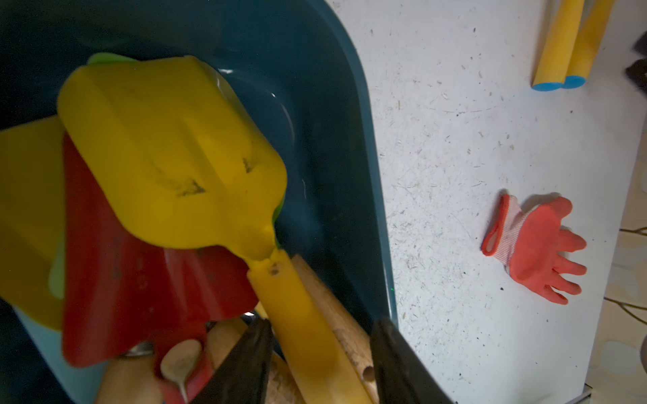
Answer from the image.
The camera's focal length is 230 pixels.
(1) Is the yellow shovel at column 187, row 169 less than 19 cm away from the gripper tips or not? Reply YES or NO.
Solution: YES.
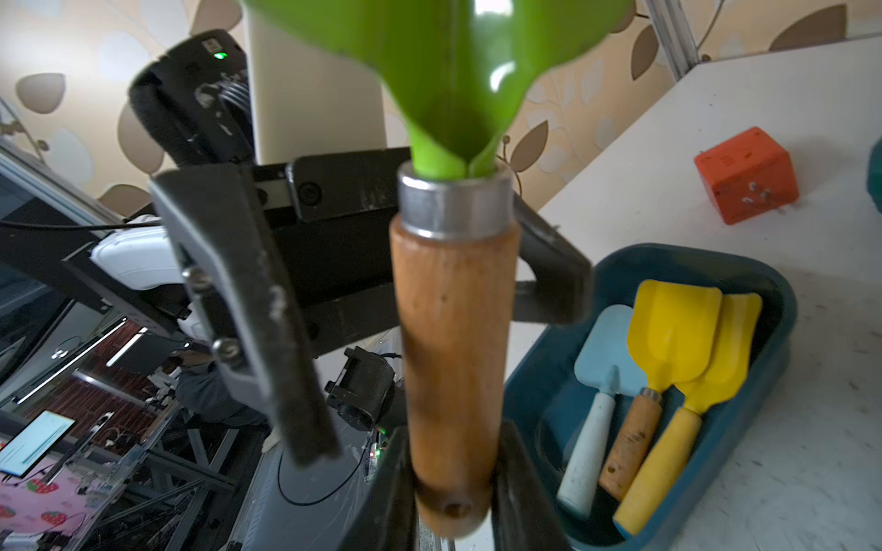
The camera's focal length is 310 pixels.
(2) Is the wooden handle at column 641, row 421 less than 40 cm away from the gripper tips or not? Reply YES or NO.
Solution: YES.
